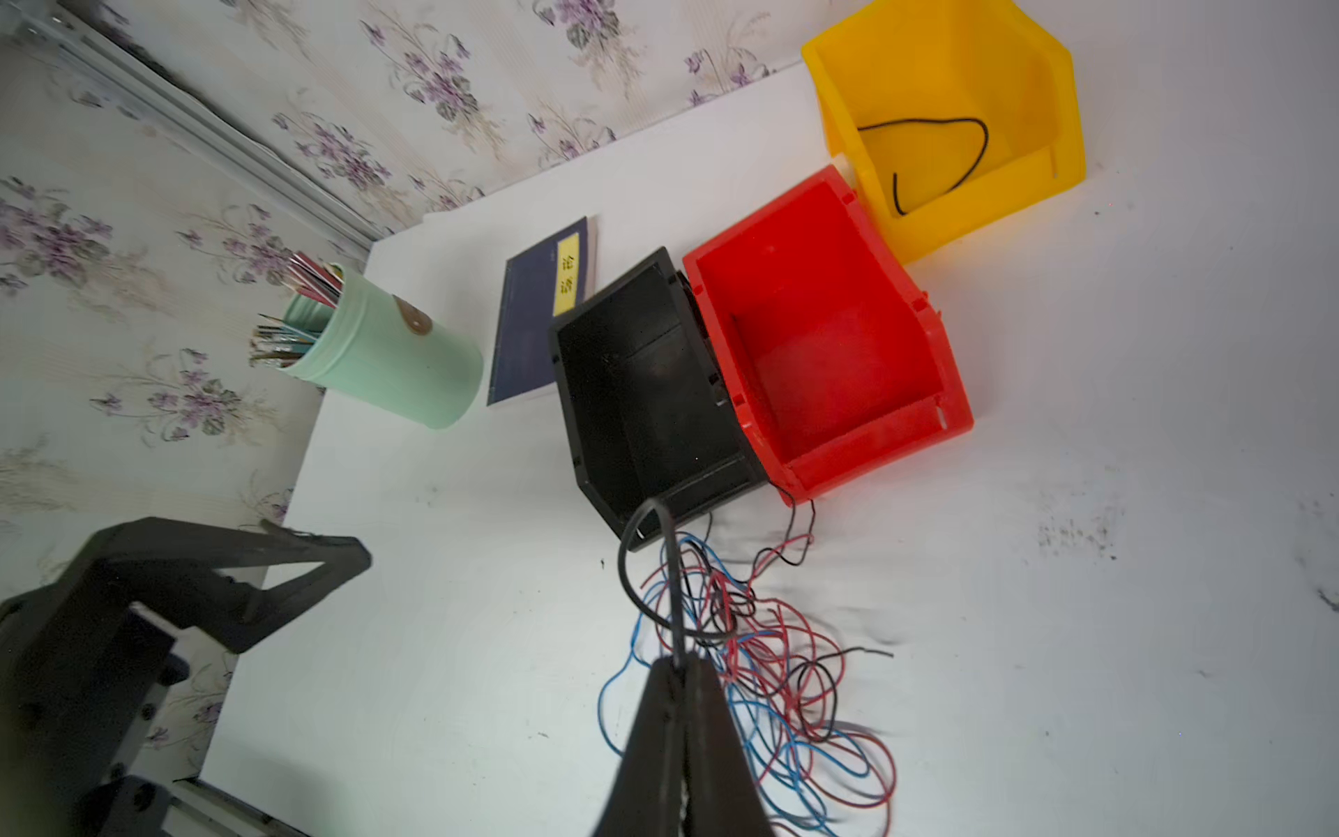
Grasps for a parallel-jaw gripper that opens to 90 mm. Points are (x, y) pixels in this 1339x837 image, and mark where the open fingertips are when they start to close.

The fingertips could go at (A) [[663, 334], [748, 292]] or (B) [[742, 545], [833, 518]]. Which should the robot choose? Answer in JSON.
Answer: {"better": "A", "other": "misses"}

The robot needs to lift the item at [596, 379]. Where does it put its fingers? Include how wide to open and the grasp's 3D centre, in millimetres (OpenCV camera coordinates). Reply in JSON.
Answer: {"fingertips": [[706, 401], [761, 371]], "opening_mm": 43, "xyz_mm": [42, -19, 328]}

